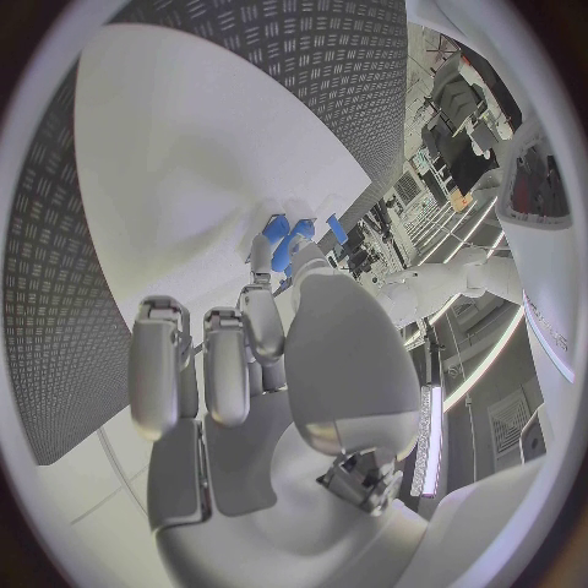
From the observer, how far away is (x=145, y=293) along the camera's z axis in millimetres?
93

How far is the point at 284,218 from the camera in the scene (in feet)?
0.41

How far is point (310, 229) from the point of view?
16.0 centimetres
